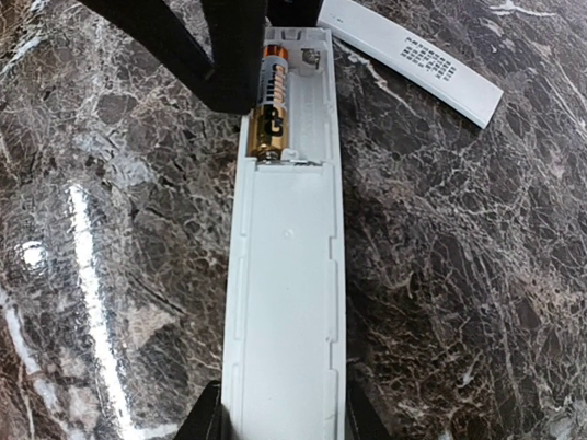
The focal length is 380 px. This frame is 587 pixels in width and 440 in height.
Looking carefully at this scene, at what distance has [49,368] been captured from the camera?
0.313ft

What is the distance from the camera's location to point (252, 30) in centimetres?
7.5

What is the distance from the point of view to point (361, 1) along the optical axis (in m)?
0.17

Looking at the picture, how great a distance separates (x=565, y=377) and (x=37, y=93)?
245 mm

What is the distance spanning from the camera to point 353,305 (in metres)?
0.11

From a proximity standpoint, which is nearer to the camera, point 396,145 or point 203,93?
point 203,93

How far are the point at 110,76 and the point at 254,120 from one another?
0.261 ft

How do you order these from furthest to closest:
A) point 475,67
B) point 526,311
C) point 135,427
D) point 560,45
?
point 560,45 → point 475,67 → point 526,311 → point 135,427

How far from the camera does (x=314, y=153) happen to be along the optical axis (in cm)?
10.6

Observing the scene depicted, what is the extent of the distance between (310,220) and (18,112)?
0.14 m

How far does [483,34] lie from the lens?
0.17 metres

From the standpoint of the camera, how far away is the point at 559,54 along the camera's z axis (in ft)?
0.57

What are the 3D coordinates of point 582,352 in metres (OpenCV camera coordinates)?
(0.112, 0.052, 0.110)

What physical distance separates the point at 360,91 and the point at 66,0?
17.0 centimetres

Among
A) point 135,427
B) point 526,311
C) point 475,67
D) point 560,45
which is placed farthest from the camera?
point 560,45

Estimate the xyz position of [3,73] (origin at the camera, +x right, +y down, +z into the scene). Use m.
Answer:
(-0.142, -0.071, 0.137)

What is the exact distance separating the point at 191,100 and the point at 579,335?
0.586ft

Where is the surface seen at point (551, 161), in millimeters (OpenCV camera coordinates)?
(117, -25, 142)

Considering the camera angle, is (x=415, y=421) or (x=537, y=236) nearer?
(x=415, y=421)

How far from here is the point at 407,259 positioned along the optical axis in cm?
11.9

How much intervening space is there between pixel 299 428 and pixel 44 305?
89mm

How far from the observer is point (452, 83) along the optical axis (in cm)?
14.4
